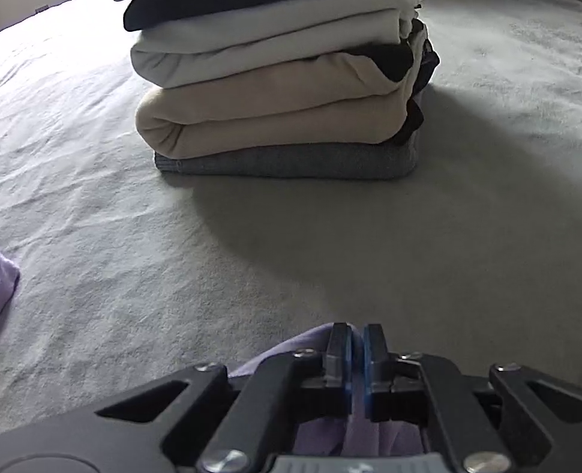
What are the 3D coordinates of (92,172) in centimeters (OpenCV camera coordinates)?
(-17.3, -5.3, 35.7)

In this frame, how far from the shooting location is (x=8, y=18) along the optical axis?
6.390ft

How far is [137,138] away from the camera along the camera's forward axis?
383mm

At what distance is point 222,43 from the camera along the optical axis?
25.0 centimetres

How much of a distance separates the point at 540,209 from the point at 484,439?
223 millimetres

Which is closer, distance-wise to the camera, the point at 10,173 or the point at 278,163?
the point at 278,163

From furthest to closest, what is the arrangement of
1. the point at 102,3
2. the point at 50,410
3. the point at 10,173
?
the point at 102,3, the point at 10,173, the point at 50,410

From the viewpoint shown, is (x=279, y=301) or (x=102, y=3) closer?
(x=279, y=301)

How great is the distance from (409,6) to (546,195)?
0.144m

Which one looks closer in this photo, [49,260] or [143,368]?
[143,368]

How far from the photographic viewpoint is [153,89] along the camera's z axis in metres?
0.288

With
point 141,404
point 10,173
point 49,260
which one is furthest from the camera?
point 10,173

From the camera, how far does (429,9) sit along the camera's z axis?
511 millimetres

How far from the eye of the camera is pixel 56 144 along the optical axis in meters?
0.412

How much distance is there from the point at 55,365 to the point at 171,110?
17.5 centimetres

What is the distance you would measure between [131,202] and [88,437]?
277 millimetres

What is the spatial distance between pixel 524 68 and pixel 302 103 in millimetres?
253

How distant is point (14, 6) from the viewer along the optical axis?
191.4 centimetres

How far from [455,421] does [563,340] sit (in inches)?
6.03

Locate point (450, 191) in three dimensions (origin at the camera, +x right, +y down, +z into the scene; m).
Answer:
(0.100, -0.028, 0.267)

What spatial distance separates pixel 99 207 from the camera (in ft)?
1.052

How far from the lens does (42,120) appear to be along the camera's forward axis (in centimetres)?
46.8

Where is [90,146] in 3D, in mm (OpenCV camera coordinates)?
(-193, -83, 390)
